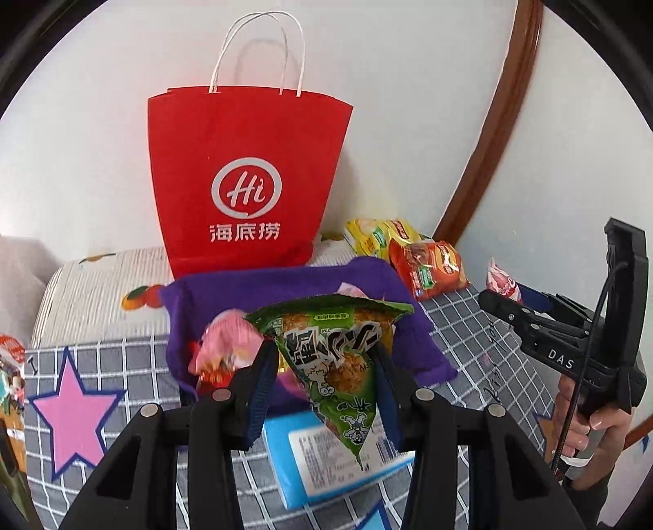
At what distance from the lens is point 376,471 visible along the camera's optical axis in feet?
0.59

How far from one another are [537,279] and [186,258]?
0.74 metres

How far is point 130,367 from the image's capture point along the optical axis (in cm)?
23.0

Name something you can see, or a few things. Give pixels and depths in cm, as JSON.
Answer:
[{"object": "green triangular snack packet", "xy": [333, 361], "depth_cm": 10.1}, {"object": "purple cloth", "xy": [286, 285], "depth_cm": 36.5}, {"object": "blue box", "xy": [327, 453], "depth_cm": 18.4}, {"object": "red paper bag", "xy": [245, 179], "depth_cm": 26.2}]

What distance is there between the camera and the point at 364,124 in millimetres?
380

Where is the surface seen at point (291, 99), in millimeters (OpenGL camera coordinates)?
(-32, 190, -208)

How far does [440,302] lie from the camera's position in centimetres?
44.7

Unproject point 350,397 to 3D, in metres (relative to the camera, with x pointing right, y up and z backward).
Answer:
(0.012, -0.050, -0.101)

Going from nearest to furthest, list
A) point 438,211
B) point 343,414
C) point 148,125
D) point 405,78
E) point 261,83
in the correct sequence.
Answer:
1. point 343,414
2. point 148,125
3. point 261,83
4. point 405,78
5. point 438,211

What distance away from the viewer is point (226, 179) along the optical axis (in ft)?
0.83

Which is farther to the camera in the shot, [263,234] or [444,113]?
[444,113]

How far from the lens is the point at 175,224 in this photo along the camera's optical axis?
270 millimetres

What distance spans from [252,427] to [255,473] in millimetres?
204

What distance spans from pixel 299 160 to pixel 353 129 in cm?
18.9

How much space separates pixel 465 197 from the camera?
0.59 m

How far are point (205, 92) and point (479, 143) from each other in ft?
2.12

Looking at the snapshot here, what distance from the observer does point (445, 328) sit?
0.40 metres

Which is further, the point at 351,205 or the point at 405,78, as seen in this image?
the point at 351,205
